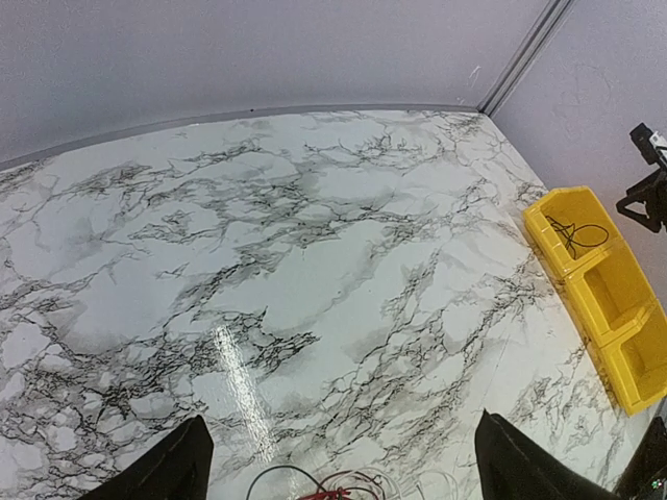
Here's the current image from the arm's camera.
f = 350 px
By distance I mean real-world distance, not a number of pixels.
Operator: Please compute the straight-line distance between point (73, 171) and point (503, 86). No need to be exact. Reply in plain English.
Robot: Point (503, 86) lies at a distance from point (73, 171) of about 32 inches.
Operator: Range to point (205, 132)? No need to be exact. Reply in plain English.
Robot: From where the picture was taken, point (205, 132) is about 17 inches away.
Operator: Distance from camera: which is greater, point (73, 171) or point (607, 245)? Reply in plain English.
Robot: Between point (73, 171) and point (607, 245), the one lying at greater depth is point (607, 245).
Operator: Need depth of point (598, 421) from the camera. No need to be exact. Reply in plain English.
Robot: The camera is separated from point (598, 421) by 14 inches.
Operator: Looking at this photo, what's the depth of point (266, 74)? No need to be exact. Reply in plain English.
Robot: Point (266, 74) sits 17 inches from the camera.
